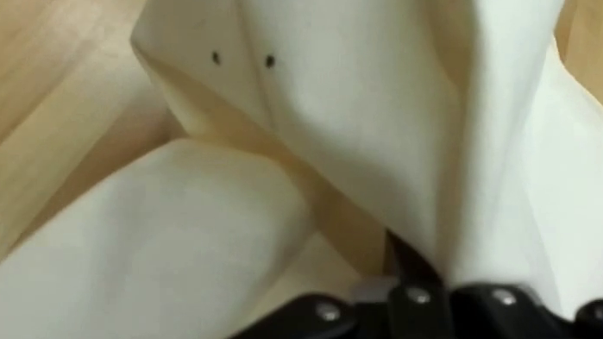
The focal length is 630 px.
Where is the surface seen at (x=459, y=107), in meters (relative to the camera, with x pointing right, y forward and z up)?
(0.035, 0.142, 0.014)

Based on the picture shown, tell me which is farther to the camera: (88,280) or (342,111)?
(88,280)

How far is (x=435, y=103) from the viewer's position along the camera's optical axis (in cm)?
14.5

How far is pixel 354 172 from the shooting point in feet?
0.502

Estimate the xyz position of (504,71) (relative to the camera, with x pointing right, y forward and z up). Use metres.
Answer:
(0.044, 0.138, 0.021)

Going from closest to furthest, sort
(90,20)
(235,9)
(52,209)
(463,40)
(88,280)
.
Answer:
1. (463,40)
2. (235,9)
3. (88,280)
4. (52,209)
5. (90,20)

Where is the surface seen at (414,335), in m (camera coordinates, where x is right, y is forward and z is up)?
(0.019, 0.107, -0.028)

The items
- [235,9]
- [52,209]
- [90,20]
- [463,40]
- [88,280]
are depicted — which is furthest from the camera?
[90,20]

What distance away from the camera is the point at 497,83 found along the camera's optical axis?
137 millimetres

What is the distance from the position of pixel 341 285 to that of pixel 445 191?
0.194 feet

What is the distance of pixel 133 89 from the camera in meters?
0.280

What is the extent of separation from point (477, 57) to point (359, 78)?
0.094 feet

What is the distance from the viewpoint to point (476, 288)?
13.1 cm

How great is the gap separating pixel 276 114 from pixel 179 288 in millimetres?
69

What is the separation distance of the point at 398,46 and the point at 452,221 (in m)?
0.043

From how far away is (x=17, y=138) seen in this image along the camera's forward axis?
0.807 ft

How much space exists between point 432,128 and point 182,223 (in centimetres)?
9.3

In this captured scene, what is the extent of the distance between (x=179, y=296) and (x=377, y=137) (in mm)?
85

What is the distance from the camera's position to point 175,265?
19.8cm

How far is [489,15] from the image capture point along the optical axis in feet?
0.449

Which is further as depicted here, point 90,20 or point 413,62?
point 90,20

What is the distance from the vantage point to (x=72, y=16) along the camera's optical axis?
0.929ft

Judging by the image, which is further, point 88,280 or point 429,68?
point 88,280
